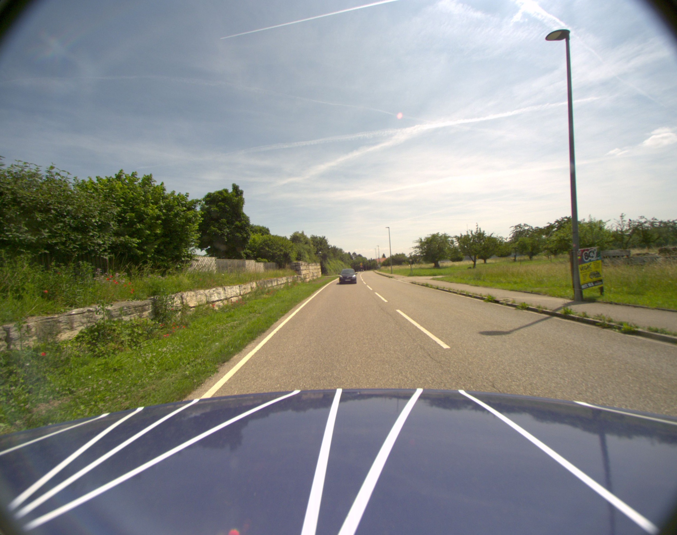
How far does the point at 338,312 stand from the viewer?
8793mm

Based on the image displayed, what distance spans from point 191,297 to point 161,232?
337cm

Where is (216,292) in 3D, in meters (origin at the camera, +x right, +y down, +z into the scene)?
(-4.95, 0.89, 9.50)

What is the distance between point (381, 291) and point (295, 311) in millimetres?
7540

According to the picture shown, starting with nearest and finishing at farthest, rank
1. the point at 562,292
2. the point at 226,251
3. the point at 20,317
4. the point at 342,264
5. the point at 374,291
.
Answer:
the point at 20,317 → the point at 562,292 → the point at 374,291 → the point at 226,251 → the point at 342,264

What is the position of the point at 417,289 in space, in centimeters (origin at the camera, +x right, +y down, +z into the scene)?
(499, 125, 1526)

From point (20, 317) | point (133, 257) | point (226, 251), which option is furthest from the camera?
point (226, 251)

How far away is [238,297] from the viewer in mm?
11309

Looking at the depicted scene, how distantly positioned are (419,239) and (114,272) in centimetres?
5622

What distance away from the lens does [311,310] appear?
9686 millimetres

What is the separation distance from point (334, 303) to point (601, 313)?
8.57 meters

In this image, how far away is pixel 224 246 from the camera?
20.6 m

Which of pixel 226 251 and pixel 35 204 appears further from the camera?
pixel 226 251

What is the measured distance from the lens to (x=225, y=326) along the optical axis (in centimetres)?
697

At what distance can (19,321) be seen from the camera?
3.98 meters

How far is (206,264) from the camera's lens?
39.0 ft

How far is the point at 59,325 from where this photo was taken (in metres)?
4.23

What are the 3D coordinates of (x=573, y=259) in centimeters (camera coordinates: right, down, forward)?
(721, -32, 733)

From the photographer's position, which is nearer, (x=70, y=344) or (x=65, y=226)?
(x=70, y=344)

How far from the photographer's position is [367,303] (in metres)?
10.8

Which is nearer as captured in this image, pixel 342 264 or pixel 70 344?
pixel 70 344

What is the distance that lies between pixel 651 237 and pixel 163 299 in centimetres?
6182

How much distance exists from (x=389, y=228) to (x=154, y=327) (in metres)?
39.3
